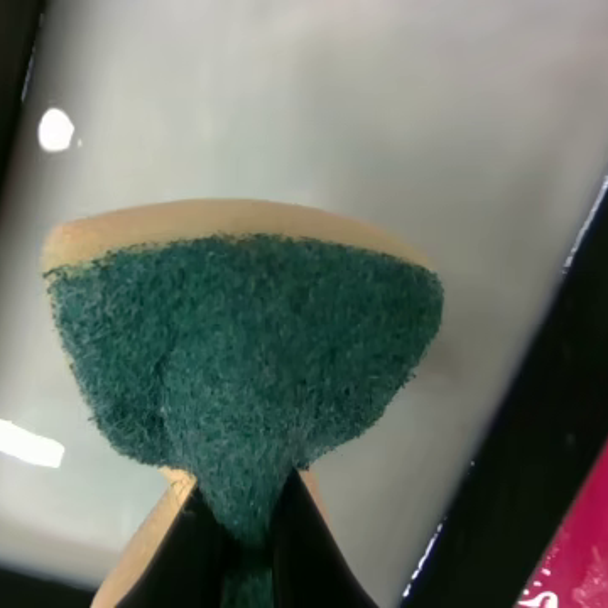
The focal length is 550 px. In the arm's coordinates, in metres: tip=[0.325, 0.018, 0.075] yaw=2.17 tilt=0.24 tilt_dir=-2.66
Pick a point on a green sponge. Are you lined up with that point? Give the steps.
Green sponge: pixel (244, 365)
Going straight down, the gripper lands at: (247, 499)
Error right in the image ~ 0.000 m
Error up in the image ~ 0.027 m
Image right, in the arm's axes = (cos(yaw), sin(yaw)) = (cos(2.17), sin(2.17)) = (-0.564, 0.826)
Image up, in the arm's axes = (-sin(yaw), cos(yaw)) = (-0.826, -0.564)
Move = error right * image right + error up * image up = 0.000 * (-0.564, 0.826) + 0.027 * (-0.826, -0.564) = (-0.022, -0.015) m
New position = tip + move = (0.325, 0.018) + (-0.022, -0.015) = (0.303, 0.003) m
Distance to move = sqrt((-0.022)**2 + (-0.015)**2) = 0.027 m
Lined up (within 0.02 m)? 0.027 >= 0.02, so no
